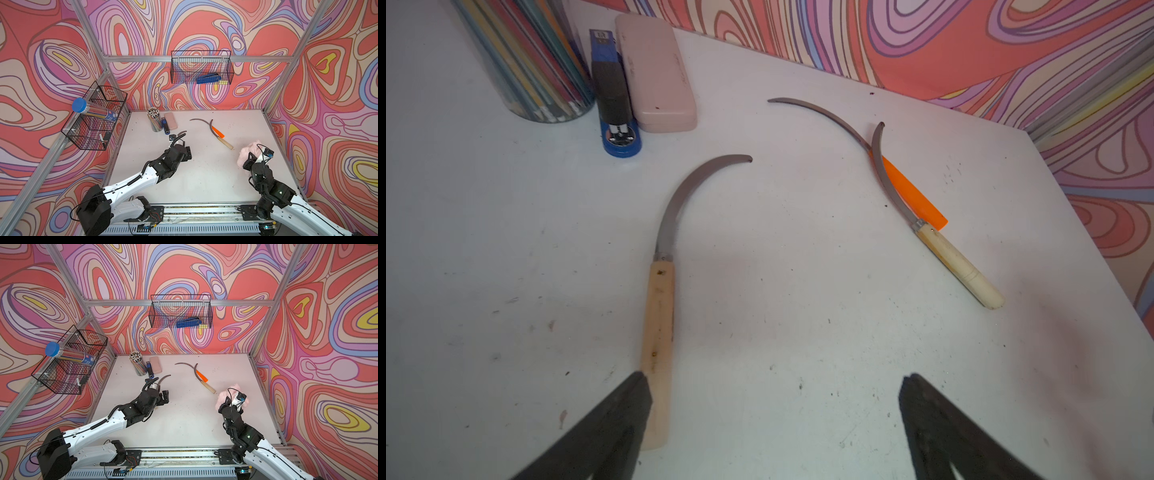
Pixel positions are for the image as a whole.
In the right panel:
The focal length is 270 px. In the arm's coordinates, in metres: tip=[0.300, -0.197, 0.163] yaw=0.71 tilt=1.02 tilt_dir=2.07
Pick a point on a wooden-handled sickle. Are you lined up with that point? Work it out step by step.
Wooden-handled sickle: at (658, 329)
Where the gripper would land if lowered vertically: (712, 394)
Gap right in the picture ≈ -0.049 m
Gap up in the picture ≈ 0.042 m
Picture right, in the arm's axes = (cos(yaw), sin(yaw)) = (cos(0.71), sin(0.71)) = (0.758, 0.652)
Picture up, in the arm's axes = (-sin(yaw), cos(yaw)) = (-0.652, 0.758)
Move = gap right × picture right + gap up × picture up = -0.049 × (0.758, 0.652) + 0.042 × (-0.652, 0.758) = (-0.065, 0.000) m
Target = tip + move = (0.300, -0.197) + (-0.065, 0.000) = (0.235, -0.197) m
Distance to move = √((-0.065)² + 0.000²) = 0.065 m
Lined up (within 0.02 m)? 0.065 ≥ 0.02, so no
